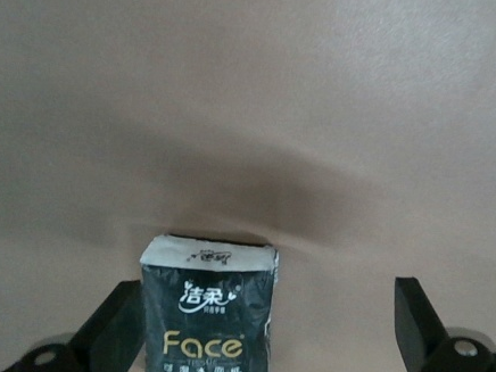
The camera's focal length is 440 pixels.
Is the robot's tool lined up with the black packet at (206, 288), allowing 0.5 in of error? Nope.
